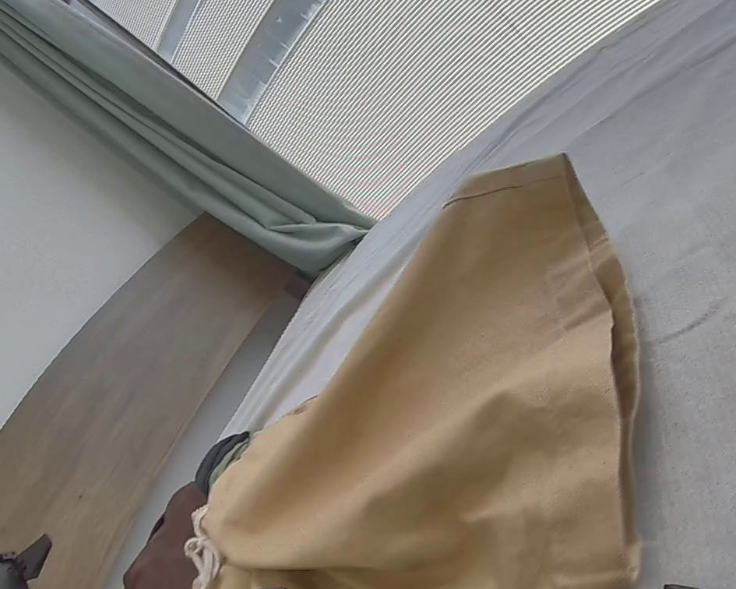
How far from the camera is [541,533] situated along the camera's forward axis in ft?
0.258

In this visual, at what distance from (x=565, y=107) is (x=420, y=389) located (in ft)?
1.634

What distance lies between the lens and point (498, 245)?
19.6cm

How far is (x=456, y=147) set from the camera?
3.925 ft

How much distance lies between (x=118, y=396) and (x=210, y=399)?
9.70 inches

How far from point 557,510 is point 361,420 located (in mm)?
133

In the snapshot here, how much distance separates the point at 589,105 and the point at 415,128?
84.0 centimetres

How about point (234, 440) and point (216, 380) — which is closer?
point (234, 440)

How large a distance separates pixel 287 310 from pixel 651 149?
4.236 feet

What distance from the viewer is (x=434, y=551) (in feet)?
0.382

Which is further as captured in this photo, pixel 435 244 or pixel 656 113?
pixel 656 113

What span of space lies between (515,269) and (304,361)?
1.593 ft

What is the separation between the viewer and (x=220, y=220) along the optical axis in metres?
1.359

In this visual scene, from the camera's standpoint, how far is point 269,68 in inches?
50.95

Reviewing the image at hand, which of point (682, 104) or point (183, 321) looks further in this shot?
point (183, 321)

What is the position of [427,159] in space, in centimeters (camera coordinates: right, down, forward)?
(16.8, -41.7, 124.3)

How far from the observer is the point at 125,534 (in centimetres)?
79.1

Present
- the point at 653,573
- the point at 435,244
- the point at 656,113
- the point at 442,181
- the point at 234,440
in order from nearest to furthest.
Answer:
the point at 653,573, the point at 435,244, the point at 656,113, the point at 234,440, the point at 442,181

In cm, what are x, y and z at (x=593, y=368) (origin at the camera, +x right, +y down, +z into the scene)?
(6.3, 1.9, 10.1)

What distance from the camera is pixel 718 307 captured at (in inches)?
4.03

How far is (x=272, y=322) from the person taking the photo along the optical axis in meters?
1.364

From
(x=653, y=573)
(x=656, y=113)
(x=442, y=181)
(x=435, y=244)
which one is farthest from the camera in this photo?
(x=442, y=181)

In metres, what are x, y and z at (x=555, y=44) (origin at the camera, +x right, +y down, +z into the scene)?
(0.450, -0.693, 0.948)
